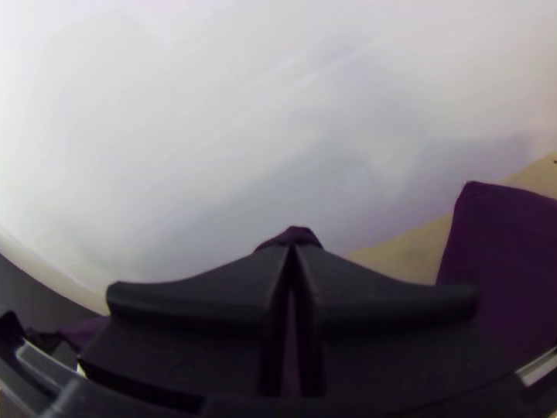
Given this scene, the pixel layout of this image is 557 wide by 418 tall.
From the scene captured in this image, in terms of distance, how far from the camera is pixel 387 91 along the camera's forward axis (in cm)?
32.3

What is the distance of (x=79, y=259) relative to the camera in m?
0.706

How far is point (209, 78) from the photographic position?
1.002 feet

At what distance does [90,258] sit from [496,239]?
956 millimetres

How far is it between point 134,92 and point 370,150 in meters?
0.372

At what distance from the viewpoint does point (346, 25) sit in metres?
0.255

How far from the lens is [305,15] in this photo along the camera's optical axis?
0.246m

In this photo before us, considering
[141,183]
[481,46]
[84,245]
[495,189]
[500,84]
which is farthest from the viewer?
[84,245]

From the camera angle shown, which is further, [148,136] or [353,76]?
[148,136]

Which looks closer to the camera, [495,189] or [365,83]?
[495,189]

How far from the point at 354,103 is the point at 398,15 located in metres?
0.140

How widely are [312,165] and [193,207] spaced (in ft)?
0.793

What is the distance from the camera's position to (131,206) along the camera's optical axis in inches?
19.47

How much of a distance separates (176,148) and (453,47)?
0.445 m

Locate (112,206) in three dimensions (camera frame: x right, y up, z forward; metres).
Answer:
(-0.359, -0.004, 0.495)

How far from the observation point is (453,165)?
427 mm

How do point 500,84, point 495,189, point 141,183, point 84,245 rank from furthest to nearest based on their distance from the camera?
point 84,245 → point 141,183 → point 500,84 → point 495,189

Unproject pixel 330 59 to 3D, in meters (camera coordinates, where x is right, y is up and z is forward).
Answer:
(0.064, 0.186, 0.289)

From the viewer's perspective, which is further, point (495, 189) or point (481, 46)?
point (481, 46)

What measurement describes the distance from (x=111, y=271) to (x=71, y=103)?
2.034 feet

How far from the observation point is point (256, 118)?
356 millimetres

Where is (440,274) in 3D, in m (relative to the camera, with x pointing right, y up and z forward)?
(0.151, -0.067, 0.214)

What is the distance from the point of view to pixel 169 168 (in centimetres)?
42.1
